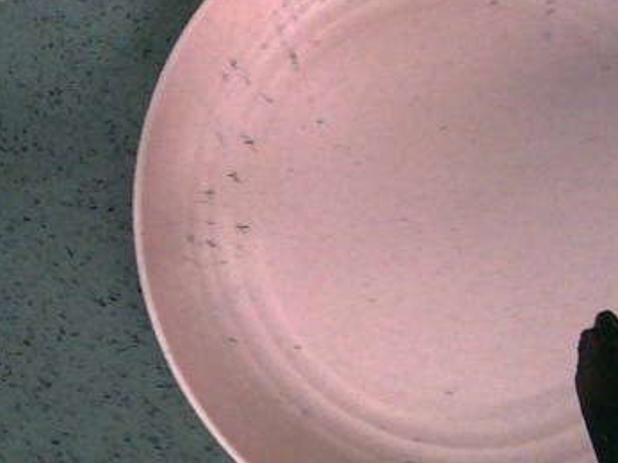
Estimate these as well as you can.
the pink plate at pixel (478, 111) approach depth from the jaw tips	15.5cm
L/R of the pink plate w.r.t. gripper	Right
